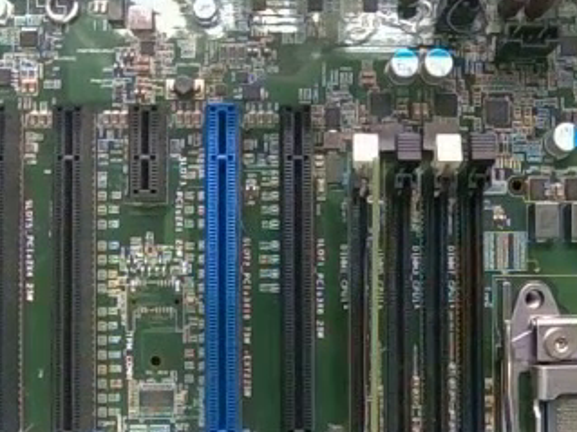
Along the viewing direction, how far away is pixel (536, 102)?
~20.5 cm.
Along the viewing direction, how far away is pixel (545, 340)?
~19.2 cm.
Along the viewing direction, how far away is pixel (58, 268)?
~20.2 cm.
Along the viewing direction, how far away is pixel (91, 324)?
~20.0 cm.
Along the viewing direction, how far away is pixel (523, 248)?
~19.9 cm.
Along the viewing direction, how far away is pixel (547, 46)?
~20.2 cm.
